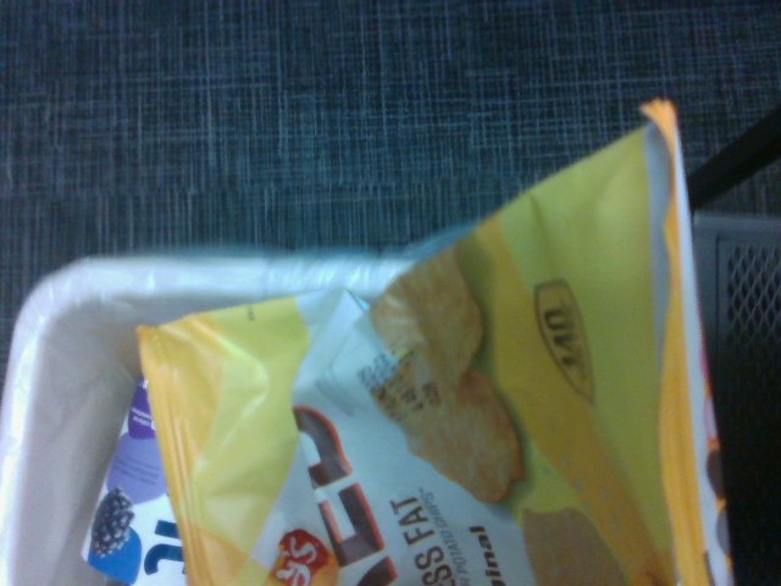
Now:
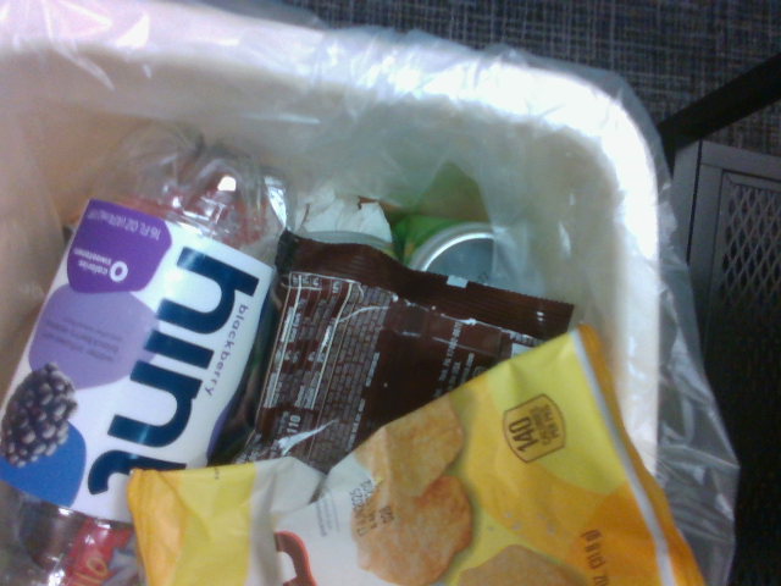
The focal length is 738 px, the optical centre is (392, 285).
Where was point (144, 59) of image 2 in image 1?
[156, 296]
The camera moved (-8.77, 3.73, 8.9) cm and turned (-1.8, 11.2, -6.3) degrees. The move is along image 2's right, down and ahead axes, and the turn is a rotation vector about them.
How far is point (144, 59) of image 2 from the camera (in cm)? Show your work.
Same point in image 1: (156, 296)
Lens distortion: small
Corrected for the turn = (156, 296) rotated by (1.8, -11.2, 6.3) degrees = (-14, 236)
Disparity in y = 236 - 59 = 177 px
Pixels from centre = 236 - 285 = -49 px
Depth = (focal length · move down - pixels from centre · move ahead) / disparity = (738 · 3.73 - (-49) · 8.9) / 177 = (2752.74 - (-436.1)) / 177 = 3188.84 / 177 = 18.0 cm
